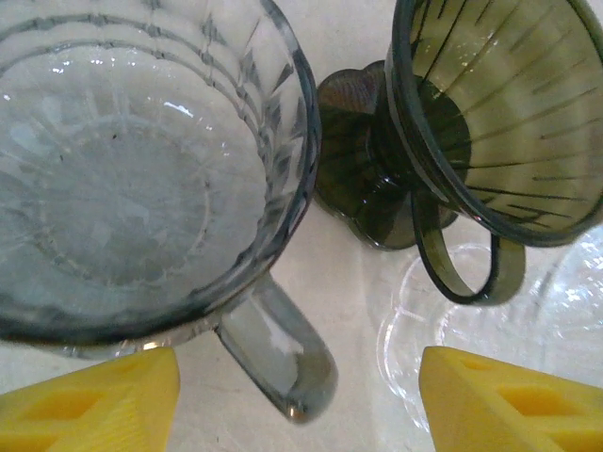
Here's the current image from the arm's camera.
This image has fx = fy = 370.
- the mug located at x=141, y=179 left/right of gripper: Left.
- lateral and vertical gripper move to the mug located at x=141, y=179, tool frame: 2.5 inches left, 1.0 inches up.
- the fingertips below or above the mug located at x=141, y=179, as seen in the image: Below.
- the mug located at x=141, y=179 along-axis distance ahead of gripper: 2.9 inches.
